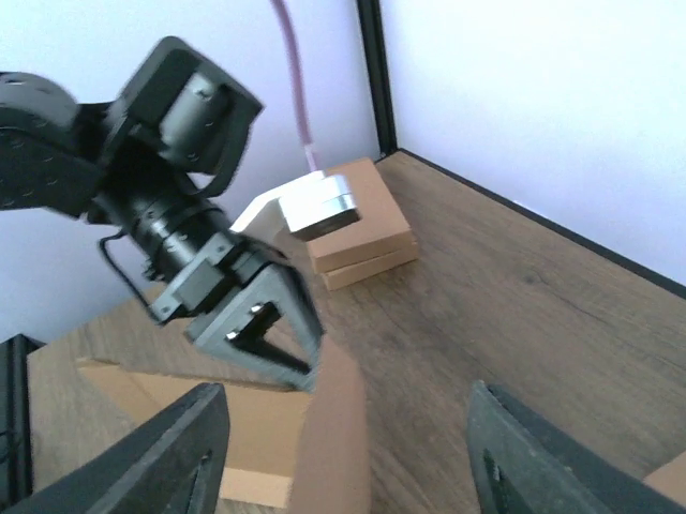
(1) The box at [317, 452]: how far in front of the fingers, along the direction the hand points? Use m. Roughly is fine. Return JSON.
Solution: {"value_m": 0.05}
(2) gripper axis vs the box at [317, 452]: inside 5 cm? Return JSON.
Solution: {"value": false}
